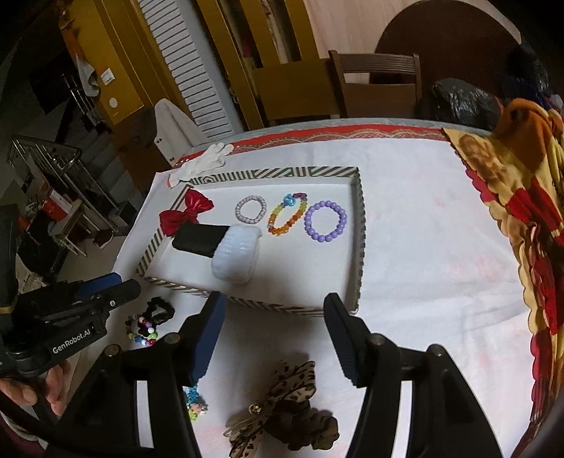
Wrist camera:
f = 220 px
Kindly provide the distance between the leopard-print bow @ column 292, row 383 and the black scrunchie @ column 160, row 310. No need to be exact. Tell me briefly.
Roughly 9 in in a straight line.
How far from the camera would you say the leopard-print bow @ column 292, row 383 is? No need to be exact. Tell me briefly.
Roughly 6 in.
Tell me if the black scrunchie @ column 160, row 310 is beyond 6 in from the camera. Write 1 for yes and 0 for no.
1
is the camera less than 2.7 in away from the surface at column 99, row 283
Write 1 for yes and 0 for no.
0
